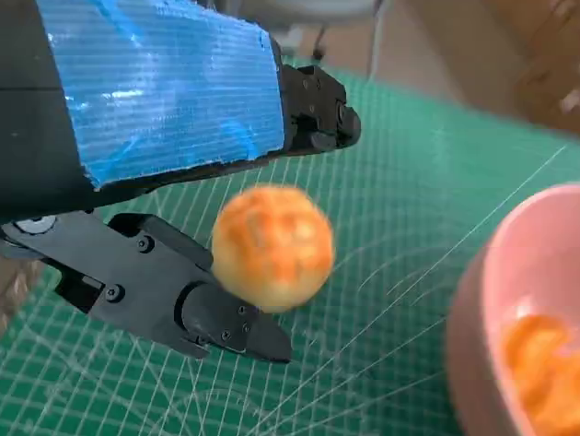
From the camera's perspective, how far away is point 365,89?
0.366m

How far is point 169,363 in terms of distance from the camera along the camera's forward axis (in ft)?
0.645

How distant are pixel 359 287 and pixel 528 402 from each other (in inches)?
4.26

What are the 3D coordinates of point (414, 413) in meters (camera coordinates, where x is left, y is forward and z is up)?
(-0.073, 0.208, -0.113)

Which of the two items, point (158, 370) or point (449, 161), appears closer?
point (158, 370)

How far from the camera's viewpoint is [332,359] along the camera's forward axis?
8.46 inches

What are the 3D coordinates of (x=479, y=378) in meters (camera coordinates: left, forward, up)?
(-0.070, 0.133, -0.060)

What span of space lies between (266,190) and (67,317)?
0.132 m

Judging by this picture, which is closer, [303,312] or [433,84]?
[303,312]

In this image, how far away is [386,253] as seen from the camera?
264mm

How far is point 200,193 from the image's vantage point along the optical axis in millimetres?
259

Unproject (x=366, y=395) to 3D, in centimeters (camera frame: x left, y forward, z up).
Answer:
(-4.5, 20.8, -10.3)

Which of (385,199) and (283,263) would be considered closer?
(283,263)

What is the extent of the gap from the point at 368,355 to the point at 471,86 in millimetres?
1668

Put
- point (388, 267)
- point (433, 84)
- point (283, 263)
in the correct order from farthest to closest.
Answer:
1. point (433, 84)
2. point (388, 267)
3. point (283, 263)

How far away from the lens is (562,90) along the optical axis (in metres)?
1.370

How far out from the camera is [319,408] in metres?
0.199

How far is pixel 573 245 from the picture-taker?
0.208 m

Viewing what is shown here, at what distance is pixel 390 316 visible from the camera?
238 millimetres

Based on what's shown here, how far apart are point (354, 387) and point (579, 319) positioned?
0.476ft

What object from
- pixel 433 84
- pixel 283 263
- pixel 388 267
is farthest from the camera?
pixel 433 84

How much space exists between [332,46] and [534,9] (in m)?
1.080
